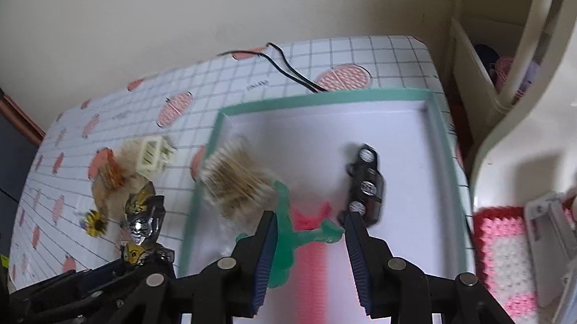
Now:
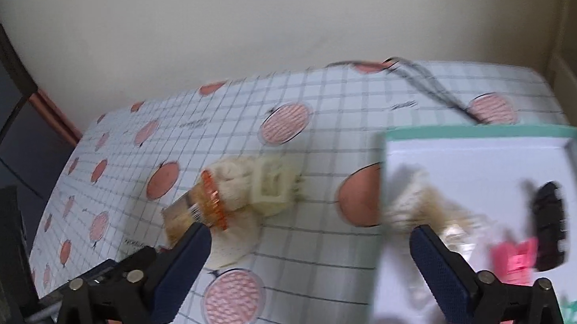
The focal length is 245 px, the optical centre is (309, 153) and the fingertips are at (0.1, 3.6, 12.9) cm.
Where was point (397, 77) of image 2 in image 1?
[263, 61]
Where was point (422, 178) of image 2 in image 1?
[234, 145]
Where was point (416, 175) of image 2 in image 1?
[231, 142]
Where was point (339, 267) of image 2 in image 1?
[183, 214]
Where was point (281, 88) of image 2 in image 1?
[179, 79]
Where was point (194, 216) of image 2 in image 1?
[103, 184]
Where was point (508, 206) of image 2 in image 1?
[326, 168]
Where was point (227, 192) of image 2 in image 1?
[124, 164]
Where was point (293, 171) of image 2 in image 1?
[164, 145]
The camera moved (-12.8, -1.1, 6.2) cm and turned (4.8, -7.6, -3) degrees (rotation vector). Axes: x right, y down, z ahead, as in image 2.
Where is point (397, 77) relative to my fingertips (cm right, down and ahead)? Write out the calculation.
Same point in image 1: (263, 61)
Lens distortion: too large to triangulate
Depth ≈ 28.7 cm
Right of the camera ≈ 11.2 cm
Down from the camera ≈ -9.7 cm
Offset = (right, down, depth) - fingertips = (11.2, -9.7, 28.7) - (0.1, 3.6, 12.9) = (11.1, -13.3, 15.8) cm
Would the fingertips close on that exact spot? no
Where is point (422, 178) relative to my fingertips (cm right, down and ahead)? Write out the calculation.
Same point in image 1: (234, 145)
Lens distortion: too large to triangulate
Depth ≈ 16.8 cm
Right of the camera ≈ 8.4 cm
Down from the camera ≈ 1.9 cm
Offset = (right, down, depth) - fingertips = (8.4, 1.9, 16.8) - (0.1, 3.6, 12.9) = (8.3, -1.7, 3.9) cm
Would the fingertips close on that exact spot? no
